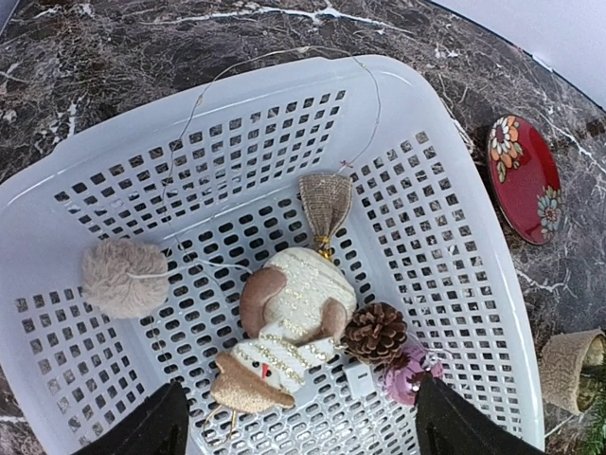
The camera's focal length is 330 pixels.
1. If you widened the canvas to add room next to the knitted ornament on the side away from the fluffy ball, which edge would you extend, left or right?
Right.
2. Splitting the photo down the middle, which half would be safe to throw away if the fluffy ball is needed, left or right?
Right.
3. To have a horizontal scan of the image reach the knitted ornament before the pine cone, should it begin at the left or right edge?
Left.
